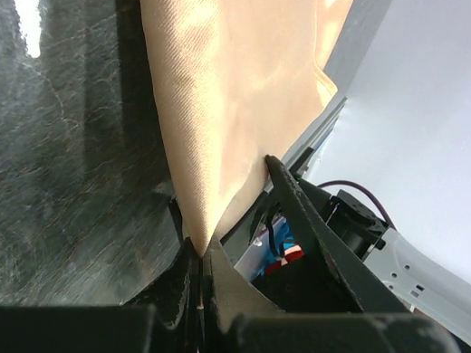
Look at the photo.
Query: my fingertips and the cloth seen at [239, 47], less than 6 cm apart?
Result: Nope
